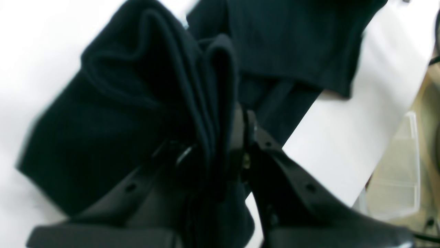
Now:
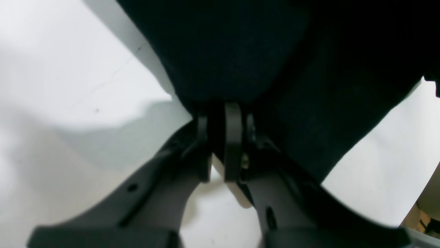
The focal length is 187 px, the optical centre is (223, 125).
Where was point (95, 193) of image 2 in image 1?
out of view
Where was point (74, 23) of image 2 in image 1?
[14, 173]
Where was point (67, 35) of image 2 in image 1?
[11, 182]
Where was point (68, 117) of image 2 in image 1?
[21, 229]
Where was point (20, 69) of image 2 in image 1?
out of view
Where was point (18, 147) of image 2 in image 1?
out of view
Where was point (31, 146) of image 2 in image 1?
out of view
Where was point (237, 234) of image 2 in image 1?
out of view
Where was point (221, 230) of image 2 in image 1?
out of view
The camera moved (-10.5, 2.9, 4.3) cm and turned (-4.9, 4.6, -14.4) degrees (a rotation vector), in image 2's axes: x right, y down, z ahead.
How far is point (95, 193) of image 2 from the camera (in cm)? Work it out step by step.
Same point in image 1: out of view, so can't triangulate
Depth ≈ 9.1 cm
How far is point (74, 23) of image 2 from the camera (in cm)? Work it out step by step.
Same point in image 1: (14, 173)
Lens distortion: too large to triangulate
Depth ≈ 8.3 cm
